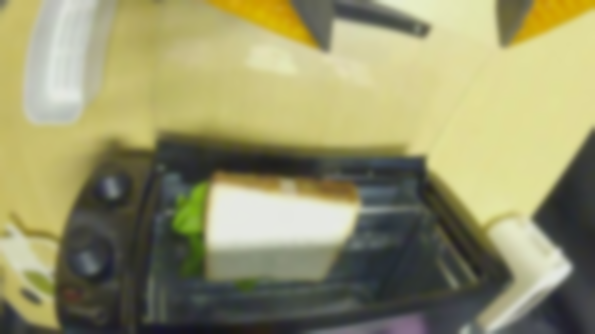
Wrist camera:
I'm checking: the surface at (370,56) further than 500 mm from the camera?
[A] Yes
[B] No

[B] No

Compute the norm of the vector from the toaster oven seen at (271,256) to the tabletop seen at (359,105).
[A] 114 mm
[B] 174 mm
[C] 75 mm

[B] 174 mm

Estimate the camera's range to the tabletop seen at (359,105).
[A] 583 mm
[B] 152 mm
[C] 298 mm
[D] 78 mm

[C] 298 mm

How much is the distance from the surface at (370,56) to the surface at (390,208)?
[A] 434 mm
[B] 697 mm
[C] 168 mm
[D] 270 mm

[C] 168 mm

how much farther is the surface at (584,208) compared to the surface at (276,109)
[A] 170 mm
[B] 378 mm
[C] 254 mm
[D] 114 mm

[C] 254 mm

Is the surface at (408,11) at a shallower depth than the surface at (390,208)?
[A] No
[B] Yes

[B] Yes

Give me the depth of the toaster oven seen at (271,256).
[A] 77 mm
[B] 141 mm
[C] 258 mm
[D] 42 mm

[C] 258 mm

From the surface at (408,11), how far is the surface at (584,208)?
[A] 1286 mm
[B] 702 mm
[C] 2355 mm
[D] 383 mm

[B] 702 mm

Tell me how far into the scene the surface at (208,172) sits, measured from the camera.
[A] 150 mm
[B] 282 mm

[B] 282 mm

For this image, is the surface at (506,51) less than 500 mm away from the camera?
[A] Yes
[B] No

[A] Yes

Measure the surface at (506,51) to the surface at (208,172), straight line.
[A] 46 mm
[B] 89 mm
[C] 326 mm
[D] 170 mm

[C] 326 mm

